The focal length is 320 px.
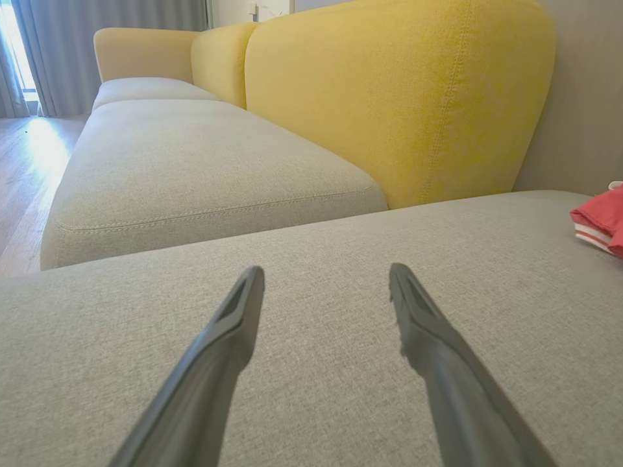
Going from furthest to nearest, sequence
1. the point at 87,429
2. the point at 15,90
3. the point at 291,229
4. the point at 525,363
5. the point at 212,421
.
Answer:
the point at 15,90, the point at 291,229, the point at 525,363, the point at 87,429, the point at 212,421

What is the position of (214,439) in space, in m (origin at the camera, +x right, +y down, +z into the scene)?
(-0.020, 0.043, 0.064)

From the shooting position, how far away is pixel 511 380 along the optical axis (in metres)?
0.165

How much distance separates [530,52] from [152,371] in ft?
2.391

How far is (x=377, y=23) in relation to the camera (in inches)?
25.47

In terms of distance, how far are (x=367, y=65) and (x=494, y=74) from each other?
0.832 ft

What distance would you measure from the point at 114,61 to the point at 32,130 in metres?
0.803

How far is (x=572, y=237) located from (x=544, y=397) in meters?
0.252

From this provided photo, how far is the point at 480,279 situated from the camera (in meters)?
0.247

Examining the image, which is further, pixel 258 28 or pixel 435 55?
pixel 258 28

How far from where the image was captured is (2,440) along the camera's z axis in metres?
0.133

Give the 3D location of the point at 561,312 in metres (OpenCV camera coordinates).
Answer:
(0.180, 0.057, 0.215)

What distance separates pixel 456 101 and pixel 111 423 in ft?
1.979

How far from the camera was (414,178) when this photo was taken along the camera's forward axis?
61.4 centimetres

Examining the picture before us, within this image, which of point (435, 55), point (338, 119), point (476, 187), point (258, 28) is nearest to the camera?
point (435, 55)

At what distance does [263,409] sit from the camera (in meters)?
0.149

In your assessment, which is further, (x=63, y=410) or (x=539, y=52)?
(x=539, y=52)

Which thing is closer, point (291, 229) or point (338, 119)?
point (291, 229)

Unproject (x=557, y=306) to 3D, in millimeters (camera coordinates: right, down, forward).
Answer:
(182, 54, 221)

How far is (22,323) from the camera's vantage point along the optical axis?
201 millimetres

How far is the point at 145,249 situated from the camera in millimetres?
426

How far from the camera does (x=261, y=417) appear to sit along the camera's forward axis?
14.6 cm

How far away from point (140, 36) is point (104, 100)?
117.7cm
